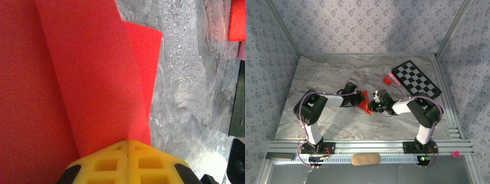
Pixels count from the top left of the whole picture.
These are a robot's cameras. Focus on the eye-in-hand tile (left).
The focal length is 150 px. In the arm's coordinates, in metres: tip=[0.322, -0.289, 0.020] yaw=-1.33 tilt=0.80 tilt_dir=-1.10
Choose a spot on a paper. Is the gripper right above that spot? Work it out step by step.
Paper: at (87, 74)
Going straight down, the gripper lands at: (121, 145)
Gap right in the image ≈ -0.022 m
Gap up in the image ≈ 0.050 m
Image right, in the arm's axes = (cos(yaw), sin(yaw)) = (cos(-1.33), sin(-1.33)) = (0.238, -0.971)
Image up, in the arm's axes = (-sin(yaw), cos(yaw)) = (0.971, 0.238)
Move = gap right × image right + gap up × image up = -0.022 × (0.238, -0.971) + 0.050 × (0.971, 0.238) = (0.043, 0.033) m
New position = tip + move = (0.322, -0.289) + (0.043, 0.033) = (0.365, -0.256) m
Length of the move = √(0.043² + 0.033²) = 0.054 m
Lined up (within 0.02 m)? 0.054 ≥ 0.02, so no
